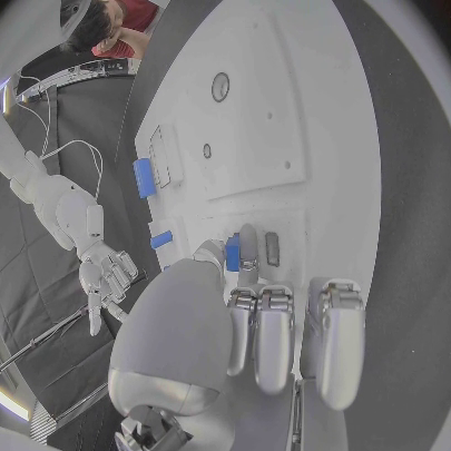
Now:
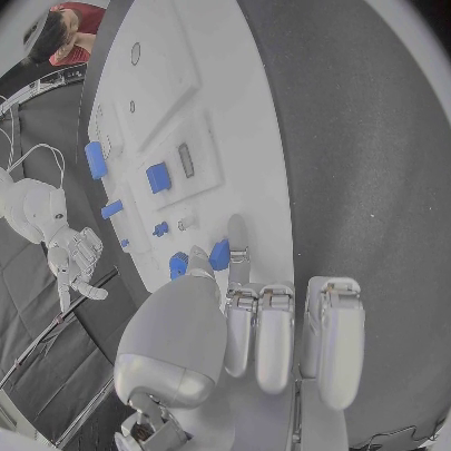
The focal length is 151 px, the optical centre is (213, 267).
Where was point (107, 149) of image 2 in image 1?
[164, 180]
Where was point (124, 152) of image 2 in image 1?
[182, 186]
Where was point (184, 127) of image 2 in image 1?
[279, 216]
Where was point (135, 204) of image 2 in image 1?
[187, 242]
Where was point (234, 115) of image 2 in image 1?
[337, 233]
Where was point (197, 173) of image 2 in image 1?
[282, 267]
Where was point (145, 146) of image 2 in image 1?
[216, 199]
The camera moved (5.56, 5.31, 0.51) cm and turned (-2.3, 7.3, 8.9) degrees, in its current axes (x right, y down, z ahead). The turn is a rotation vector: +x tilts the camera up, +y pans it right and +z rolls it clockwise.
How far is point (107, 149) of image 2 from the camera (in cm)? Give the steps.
Match in image 1: (164, 180)
Lens distortion: too large to triangulate
Estimated depth ≈ 17.8 cm
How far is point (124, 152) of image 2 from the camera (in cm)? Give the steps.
Match in image 1: (182, 186)
Lens distortion: too large to triangulate
Estimated depth ≈ 18.8 cm
